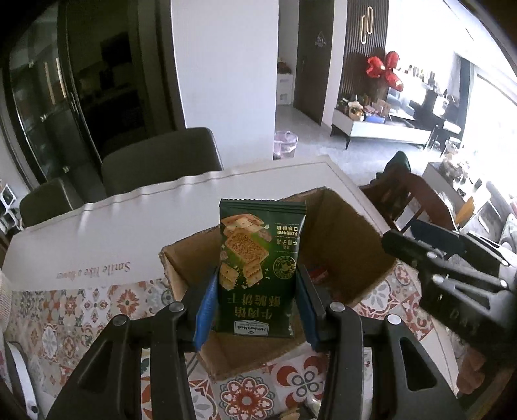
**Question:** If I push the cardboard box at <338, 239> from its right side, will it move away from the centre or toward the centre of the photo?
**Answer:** toward the centre

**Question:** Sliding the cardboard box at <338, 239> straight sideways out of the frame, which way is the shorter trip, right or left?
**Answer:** right

